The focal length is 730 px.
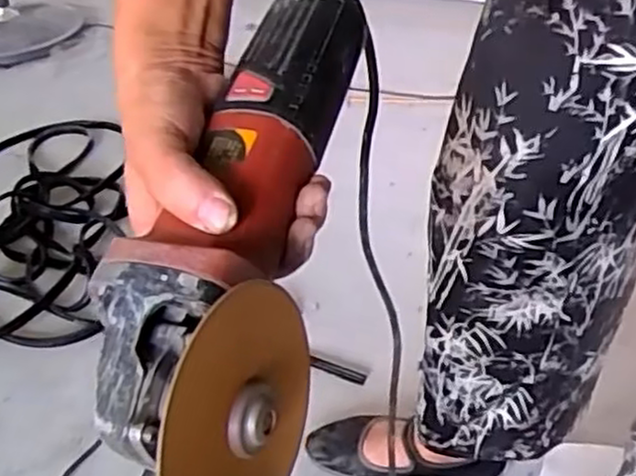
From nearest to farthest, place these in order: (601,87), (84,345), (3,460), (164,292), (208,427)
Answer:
(208,427)
(164,292)
(601,87)
(3,460)
(84,345)

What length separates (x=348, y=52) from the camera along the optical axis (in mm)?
379

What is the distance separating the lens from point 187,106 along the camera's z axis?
0.343m

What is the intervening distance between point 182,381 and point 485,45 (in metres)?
0.391

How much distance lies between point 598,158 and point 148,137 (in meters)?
0.362

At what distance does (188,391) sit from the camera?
241 mm

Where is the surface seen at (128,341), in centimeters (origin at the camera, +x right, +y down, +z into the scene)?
(-7.3, 4.0, 27.7)

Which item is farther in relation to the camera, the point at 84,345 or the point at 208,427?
the point at 84,345

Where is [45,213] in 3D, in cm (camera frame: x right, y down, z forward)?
(-52.9, -4.8, 140.6)

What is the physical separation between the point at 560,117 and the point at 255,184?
28.4 centimetres

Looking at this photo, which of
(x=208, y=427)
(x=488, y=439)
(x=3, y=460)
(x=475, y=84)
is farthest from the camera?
(x=3, y=460)

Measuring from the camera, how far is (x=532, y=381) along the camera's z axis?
77.2cm

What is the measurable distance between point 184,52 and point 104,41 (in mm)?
1956

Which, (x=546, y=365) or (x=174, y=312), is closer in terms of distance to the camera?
(x=174, y=312)

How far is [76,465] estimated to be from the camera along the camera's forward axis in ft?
3.274

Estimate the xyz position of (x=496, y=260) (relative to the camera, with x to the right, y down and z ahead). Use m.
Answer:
(0.152, 0.020, 0.621)

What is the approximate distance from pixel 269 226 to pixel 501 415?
57.3cm

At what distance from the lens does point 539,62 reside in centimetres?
50.3

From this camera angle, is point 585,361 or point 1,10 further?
point 1,10

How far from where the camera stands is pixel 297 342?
31.1cm

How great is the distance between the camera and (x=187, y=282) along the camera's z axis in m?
0.283

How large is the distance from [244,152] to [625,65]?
0.295m

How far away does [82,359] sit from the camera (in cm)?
114.4
